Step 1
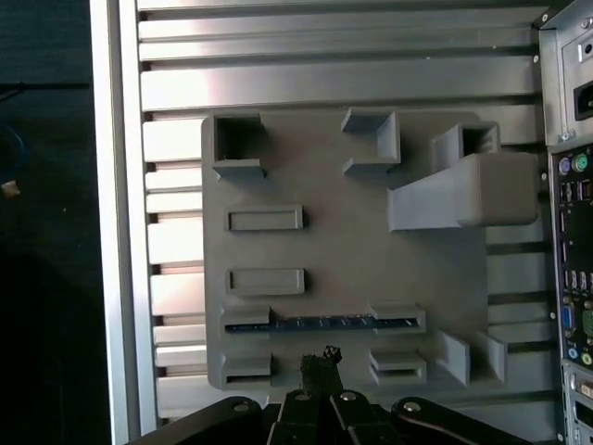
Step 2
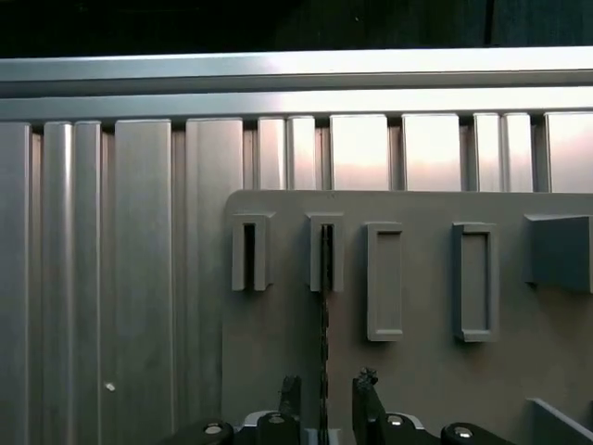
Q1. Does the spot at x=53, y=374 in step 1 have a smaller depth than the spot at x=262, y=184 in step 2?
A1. no

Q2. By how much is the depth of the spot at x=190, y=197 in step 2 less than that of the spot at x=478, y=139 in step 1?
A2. 6.1 cm

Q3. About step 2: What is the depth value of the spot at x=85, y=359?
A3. 19.7 cm

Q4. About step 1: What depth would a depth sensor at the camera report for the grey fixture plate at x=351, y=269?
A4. 28.0 cm

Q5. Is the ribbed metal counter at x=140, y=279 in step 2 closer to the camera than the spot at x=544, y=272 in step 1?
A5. yes

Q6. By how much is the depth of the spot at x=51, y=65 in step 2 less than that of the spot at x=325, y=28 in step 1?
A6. 8.9 cm

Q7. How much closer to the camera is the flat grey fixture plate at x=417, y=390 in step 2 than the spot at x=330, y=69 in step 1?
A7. 9.7 cm

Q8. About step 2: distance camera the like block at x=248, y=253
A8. 17.5 cm

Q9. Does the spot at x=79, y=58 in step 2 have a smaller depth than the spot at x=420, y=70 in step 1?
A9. yes

